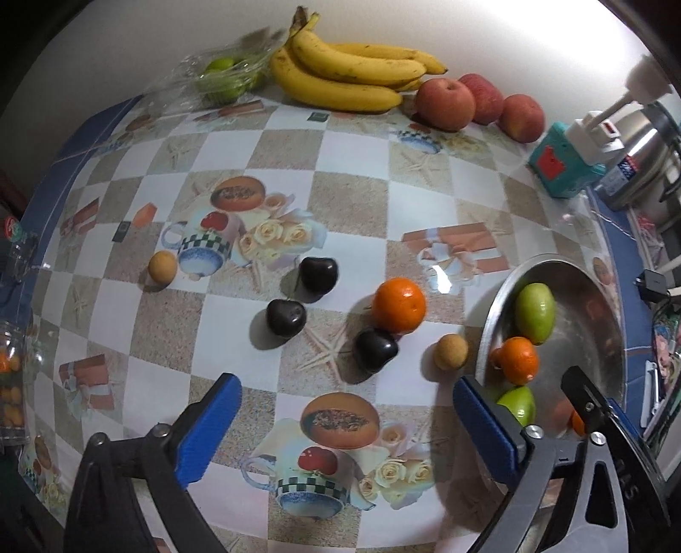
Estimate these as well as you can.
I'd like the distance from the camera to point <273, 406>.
Approx. 16.2 centimeters
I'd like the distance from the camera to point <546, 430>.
Approx. 16.6 centimeters
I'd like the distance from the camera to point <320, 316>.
Approx. 18.3 centimeters
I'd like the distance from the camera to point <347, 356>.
Approx. 17.6 centimeters
